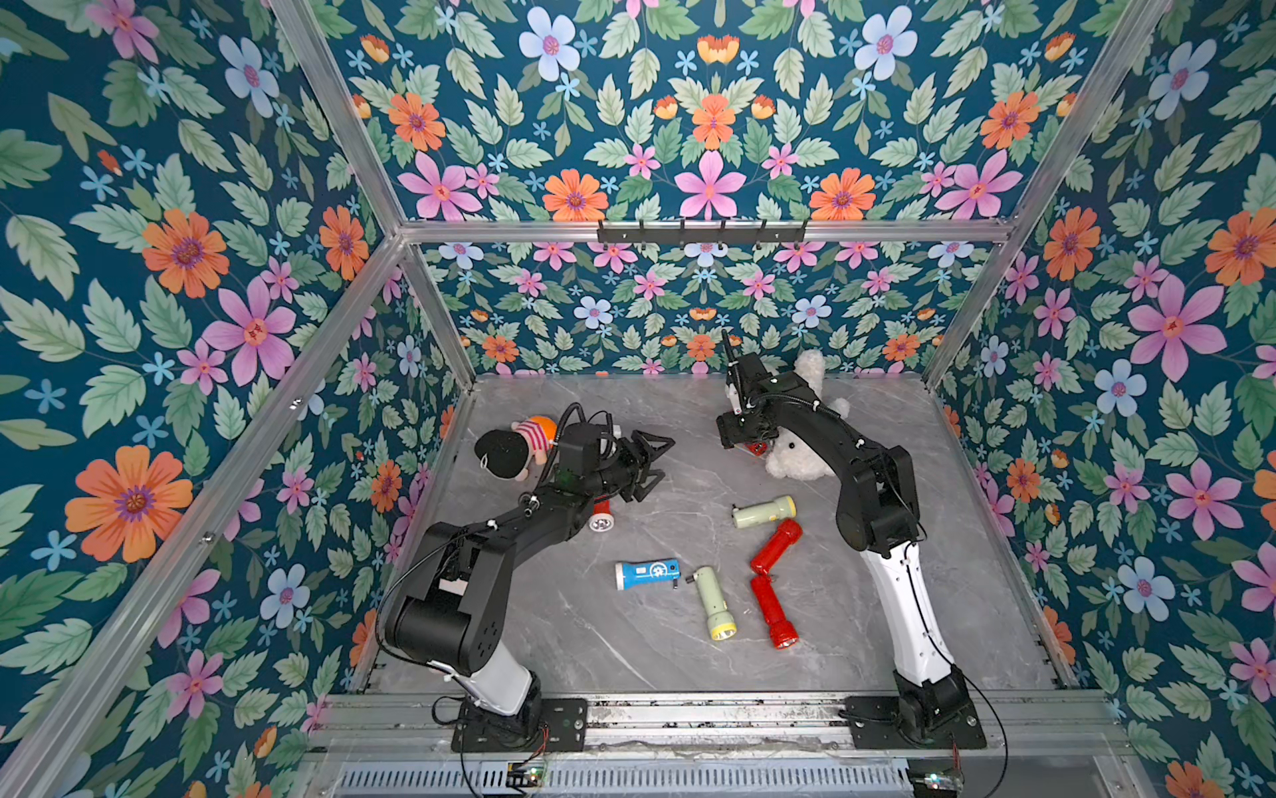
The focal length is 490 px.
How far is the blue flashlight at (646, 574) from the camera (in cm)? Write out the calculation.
Endpoints: (613, 574), (680, 574)
Physical span ≈ 11.9 cm
Span in pixels = 680 - 613 = 67 px
Distance from the camera = focal length × physical span / span in pixels = 490 × 11.9 / 67 = 87.0 cm
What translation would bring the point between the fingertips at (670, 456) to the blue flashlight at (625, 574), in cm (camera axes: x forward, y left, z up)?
-2.3, 7.9, -20.8
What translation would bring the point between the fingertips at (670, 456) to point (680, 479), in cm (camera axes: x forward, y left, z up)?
15.2, -2.0, -6.0
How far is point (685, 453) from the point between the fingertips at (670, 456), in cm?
19.6
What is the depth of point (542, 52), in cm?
73.1
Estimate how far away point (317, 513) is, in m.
0.777
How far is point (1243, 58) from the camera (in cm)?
58.5
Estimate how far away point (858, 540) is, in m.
0.636
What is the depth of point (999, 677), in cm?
80.1
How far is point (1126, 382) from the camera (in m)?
0.742
